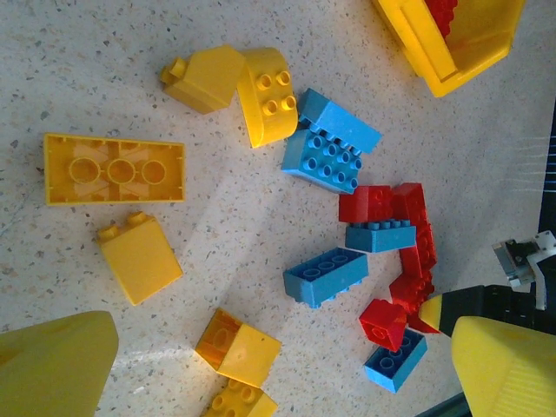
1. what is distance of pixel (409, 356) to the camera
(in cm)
The depth is 32.9cm.
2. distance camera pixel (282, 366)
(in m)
0.269m, roughly.
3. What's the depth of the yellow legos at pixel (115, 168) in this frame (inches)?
The camera is 6.5in from the yellow legos at pixel (115, 168).
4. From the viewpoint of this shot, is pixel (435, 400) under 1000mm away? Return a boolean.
True
